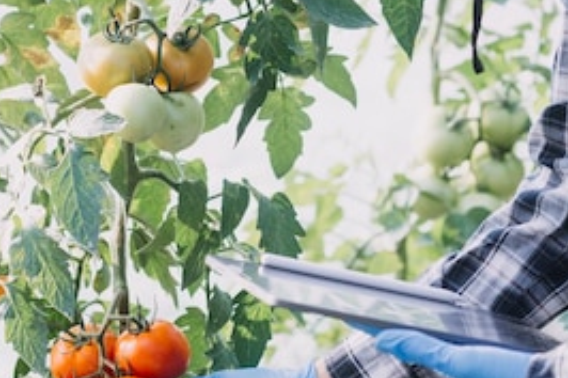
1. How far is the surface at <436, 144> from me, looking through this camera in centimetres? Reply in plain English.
The range from the camera to the surface at <436, 144> is 233cm.
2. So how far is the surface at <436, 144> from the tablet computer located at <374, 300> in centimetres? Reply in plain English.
The actual distance between the surface at <436, 144> and the tablet computer located at <374, 300> is close to 63cm.
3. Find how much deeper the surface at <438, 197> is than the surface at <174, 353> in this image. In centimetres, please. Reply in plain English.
Depth-wise, the surface at <438, 197> exceeds the surface at <174, 353> by 56cm.
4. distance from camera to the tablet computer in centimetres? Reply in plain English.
The tablet computer lies at roughly 171cm from the camera.
